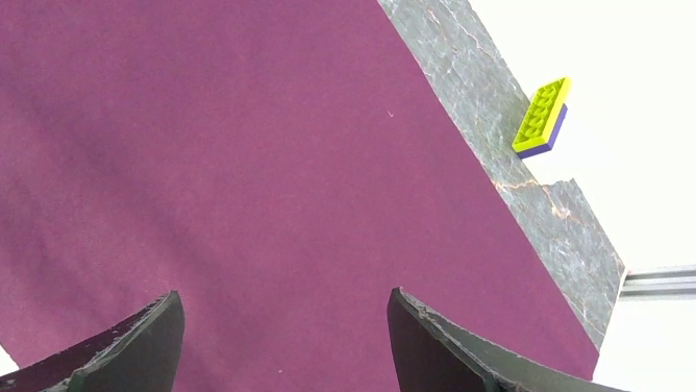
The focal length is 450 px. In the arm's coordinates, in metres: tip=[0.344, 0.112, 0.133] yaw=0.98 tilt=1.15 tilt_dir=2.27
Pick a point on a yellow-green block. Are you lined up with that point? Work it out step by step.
Yellow-green block: pixel (541, 117)
Where the gripper would land if it went straight down: (174, 315)
Error right in the image ~ 0.350 m
Error up in the image ~ 0.200 m
Image right, in the arm's axes = (cos(yaw), sin(yaw)) = (cos(0.98), sin(0.98)) = (0.557, 0.830)
Image up, in the arm's axes = (-sin(yaw), cos(yaw)) = (-0.830, 0.557)
Move = error right * image right + error up * image up = 0.350 * (0.557, 0.830) + 0.200 * (-0.830, 0.557) = (0.029, 0.402) m
New position = tip + move = (0.344, 0.112) + (0.029, 0.402) = (0.373, 0.514) m
Length of the move = sqrt(0.029**2 + 0.402**2) = 0.403 m
Lined up (within 0.02 m)? 0.403 >= 0.02, so no
